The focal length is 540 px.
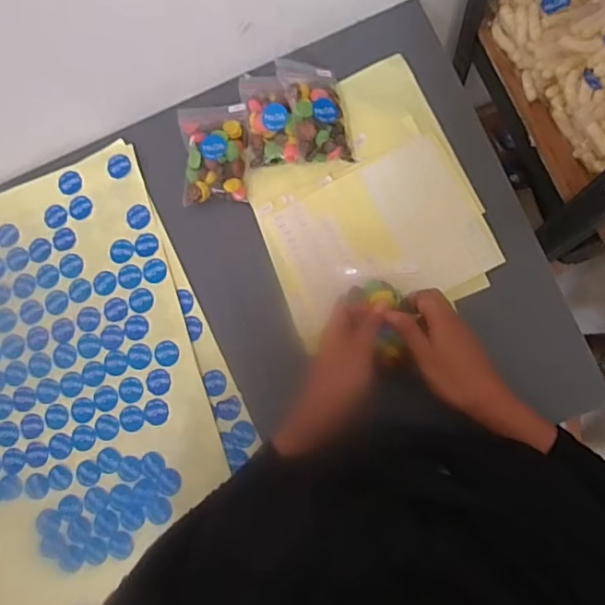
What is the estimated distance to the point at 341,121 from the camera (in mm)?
575

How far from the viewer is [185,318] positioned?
23.16 inches

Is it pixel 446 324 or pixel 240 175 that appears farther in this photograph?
pixel 240 175

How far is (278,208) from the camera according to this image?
0.583m

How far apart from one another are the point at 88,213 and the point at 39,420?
0.235 m

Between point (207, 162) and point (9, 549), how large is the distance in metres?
0.464

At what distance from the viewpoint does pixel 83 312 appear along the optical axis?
0.599 meters

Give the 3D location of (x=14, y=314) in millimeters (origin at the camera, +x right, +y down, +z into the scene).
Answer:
(-323, 13, 608)

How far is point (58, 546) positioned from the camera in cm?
56.7

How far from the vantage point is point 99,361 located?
58.9 cm

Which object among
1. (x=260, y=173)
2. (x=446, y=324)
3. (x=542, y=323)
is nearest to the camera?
(x=446, y=324)

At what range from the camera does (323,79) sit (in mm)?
590

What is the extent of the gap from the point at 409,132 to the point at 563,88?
0.163m

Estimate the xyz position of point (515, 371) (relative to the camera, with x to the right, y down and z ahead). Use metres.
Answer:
(0.212, 0.068, 0.530)

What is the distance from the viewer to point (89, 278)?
604 mm

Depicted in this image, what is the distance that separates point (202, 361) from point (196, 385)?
2.5cm

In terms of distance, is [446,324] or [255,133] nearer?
[446,324]

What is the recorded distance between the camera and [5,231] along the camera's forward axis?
621mm

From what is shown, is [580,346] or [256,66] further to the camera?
[256,66]

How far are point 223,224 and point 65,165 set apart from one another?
0.207 m

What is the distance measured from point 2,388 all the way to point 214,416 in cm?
24.0

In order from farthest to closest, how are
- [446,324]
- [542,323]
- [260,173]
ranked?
[260,173], [542,323], [446,324]

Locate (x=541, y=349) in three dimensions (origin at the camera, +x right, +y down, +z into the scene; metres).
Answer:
(0.236, 0.047, 0.524)
